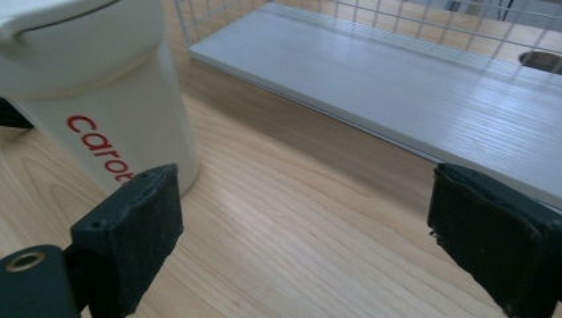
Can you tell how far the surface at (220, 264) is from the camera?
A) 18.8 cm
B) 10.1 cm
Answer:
A)
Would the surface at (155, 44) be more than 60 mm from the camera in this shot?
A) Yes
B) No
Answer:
A)
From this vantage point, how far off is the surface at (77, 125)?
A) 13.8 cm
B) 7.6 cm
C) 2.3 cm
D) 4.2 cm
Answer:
A)
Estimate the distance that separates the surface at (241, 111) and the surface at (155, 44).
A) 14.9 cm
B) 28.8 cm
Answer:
A)
